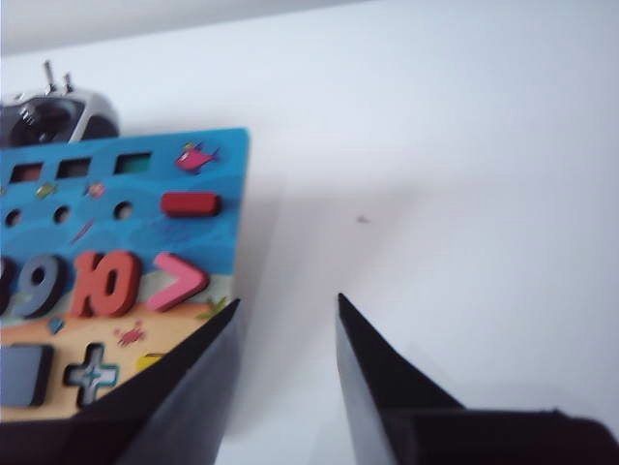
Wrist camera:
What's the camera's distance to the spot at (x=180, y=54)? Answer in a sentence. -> The depth is 0.487 m.
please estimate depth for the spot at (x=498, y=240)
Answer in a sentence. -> The spot at (x=498, y=240) sits about 0.270 m away.
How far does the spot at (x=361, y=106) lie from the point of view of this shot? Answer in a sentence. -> I'd estimate 0.373 m.
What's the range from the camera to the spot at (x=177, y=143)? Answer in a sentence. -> Its depth is about 0.285 m.
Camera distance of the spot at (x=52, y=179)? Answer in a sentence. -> The spot at (x=52, y=179) sits about 0.301 m away.
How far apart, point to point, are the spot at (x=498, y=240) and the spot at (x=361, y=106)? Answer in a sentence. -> I'd say 0.169 m.
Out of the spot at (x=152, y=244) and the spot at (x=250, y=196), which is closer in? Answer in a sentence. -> Pretty sure it's the spot at (x=152, y=244).
